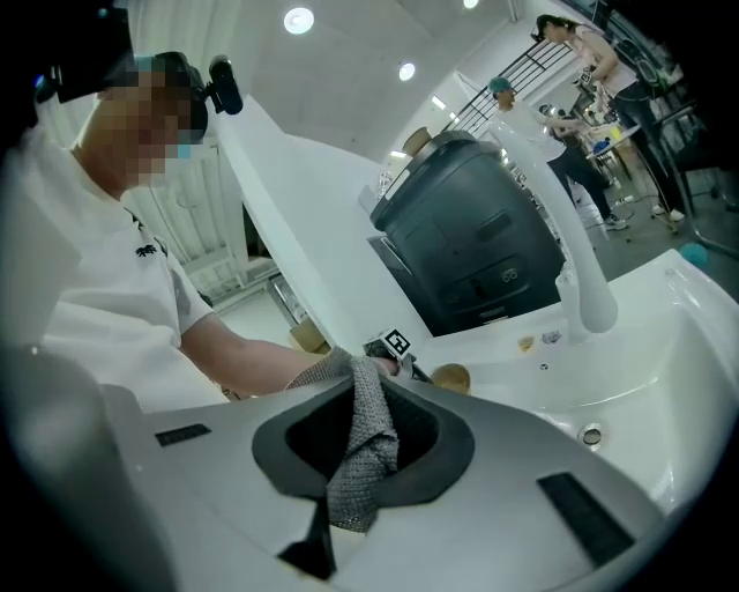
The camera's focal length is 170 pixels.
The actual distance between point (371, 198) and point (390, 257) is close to 1426 mm.
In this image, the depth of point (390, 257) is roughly 1115 mm.
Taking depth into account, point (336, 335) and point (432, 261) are 454 mm apart.
